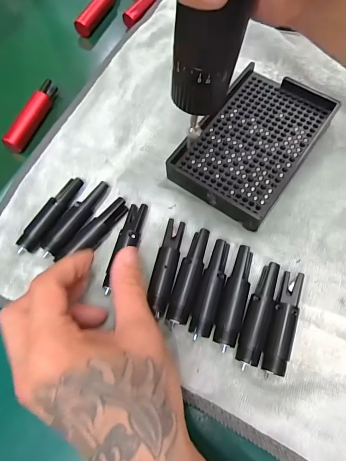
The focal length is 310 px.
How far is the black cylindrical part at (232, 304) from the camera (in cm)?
22.4
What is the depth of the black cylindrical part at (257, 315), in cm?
21.9
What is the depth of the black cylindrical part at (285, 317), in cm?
21.9
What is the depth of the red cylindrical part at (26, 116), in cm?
31.0
